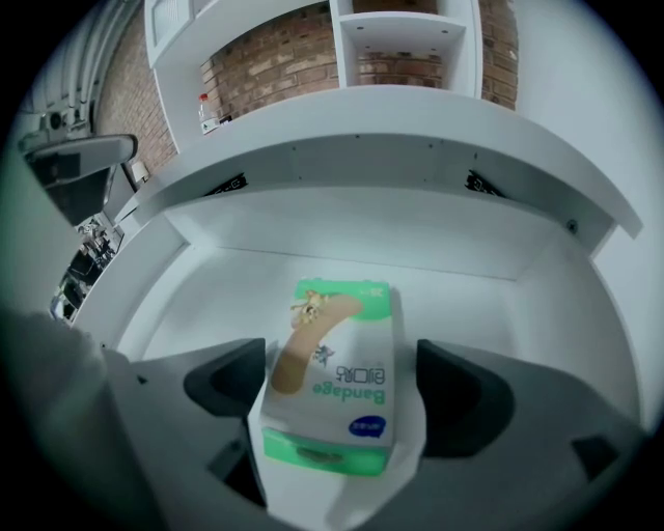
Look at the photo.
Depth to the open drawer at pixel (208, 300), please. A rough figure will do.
0.14 meters
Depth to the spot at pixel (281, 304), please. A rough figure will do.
0.13 meters
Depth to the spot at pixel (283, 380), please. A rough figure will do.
0.07 meters
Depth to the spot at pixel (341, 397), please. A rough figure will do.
0.06 meters
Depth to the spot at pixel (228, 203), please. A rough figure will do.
0.13 meters
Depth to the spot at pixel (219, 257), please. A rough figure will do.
0.19 meters
